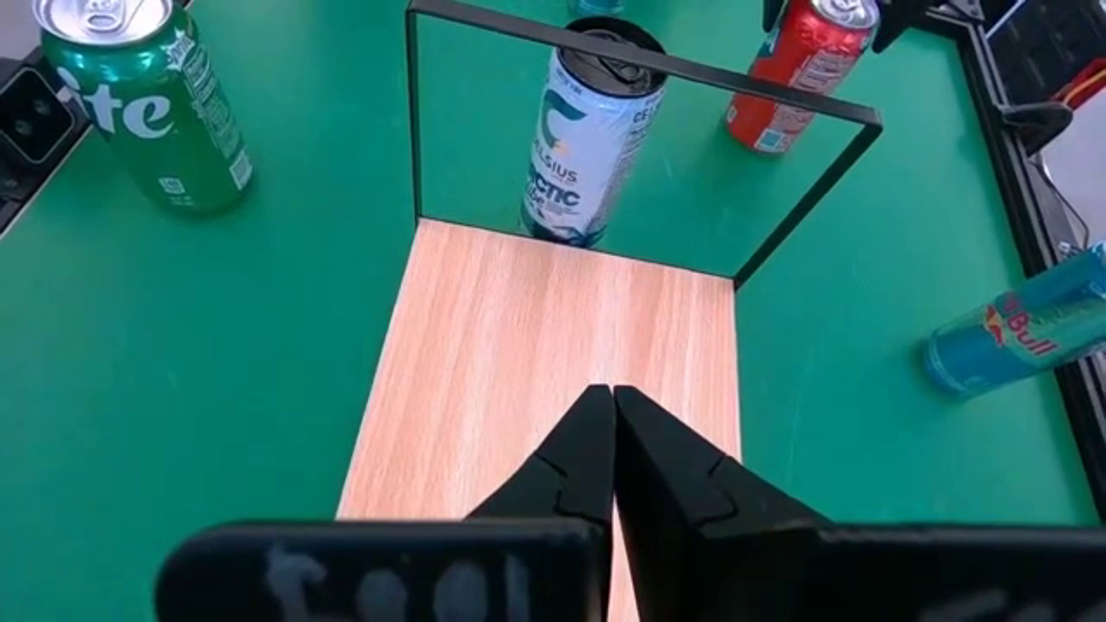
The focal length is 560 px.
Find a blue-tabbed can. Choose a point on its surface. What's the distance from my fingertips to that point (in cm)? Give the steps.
Where the fingertips would meet: at (615, 410), depth ≈ 10.9 cm
Blue-tabbed can: at (1034, 329), depth ≈ 32.7 cm
Ahead = object depth - fingertip depth = 32.7 - 10.9 = 21.8 cm
Right of the fingertips ≈ 26.8 cm
Down from the fingertips ≈ -1.0 cm
Straight-line distance = √(ahead² + right² + down²) = √(21.8² + 26.8² + (-1.0)²) = 34.6 cm
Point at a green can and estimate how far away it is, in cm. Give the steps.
Location: (125, 50)
Opposite edges: (98, 126), (207, 56)
Apparent size = √((207 - 98)² + (126 - 56)²) = 130 px
True size ≈ 6.3 cm
Distance = focal length × true size / apparent size = 560 × 6.3 / 130 = 27.1 cm
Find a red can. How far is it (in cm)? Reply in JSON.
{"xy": [823, 31], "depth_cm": 39.0}
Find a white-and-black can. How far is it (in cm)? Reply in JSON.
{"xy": [600, 97], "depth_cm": 24.6}
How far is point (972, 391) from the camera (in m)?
0.378
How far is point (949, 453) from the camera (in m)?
0.368
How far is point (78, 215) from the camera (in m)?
0.331
